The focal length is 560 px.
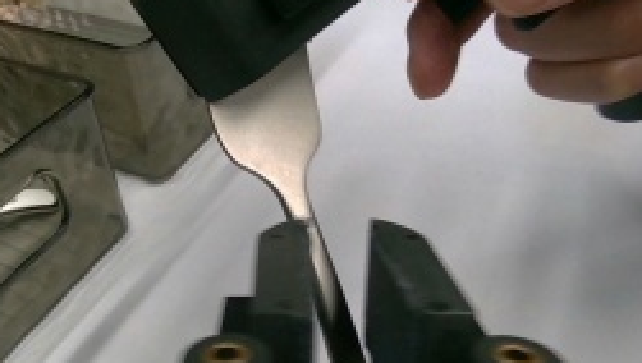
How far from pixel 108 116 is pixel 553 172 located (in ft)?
0.761

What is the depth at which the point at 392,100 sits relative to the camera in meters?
0.351

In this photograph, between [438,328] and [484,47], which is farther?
[484,47]

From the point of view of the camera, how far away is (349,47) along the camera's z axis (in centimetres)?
40.0

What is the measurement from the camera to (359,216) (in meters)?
0.275

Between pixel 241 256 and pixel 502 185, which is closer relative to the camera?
pixel 241 256

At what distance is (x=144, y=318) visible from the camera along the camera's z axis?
22.4 cm

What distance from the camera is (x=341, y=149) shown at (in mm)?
313

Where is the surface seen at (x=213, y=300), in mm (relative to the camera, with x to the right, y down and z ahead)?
(-46, 51, 232)

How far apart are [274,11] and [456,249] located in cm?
18.1

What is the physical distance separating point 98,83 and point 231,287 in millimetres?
115

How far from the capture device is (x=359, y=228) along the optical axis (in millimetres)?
268

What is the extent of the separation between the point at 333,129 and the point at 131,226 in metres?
0.129

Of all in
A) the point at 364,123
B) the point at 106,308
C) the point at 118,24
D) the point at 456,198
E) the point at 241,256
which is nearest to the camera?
the point at 106,308

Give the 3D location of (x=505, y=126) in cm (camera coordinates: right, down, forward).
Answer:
(10.7, -3.1, 33.4)

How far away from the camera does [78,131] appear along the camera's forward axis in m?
0.213

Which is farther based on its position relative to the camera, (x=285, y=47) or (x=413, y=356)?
(x=285, y=47)

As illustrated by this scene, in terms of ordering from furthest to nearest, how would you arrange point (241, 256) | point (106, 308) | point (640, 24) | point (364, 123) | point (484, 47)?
point (484, 47) > point (364, 123) > point (241, 256) > point (106, 308) > point (640, 24)

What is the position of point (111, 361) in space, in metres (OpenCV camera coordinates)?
(-0.082, 0.070, 0.207)

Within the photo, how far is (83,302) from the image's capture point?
22.8 centimetres

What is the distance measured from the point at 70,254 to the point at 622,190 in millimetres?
272

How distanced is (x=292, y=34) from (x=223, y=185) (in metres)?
0.187

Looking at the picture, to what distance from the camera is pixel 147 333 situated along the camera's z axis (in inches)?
8.59
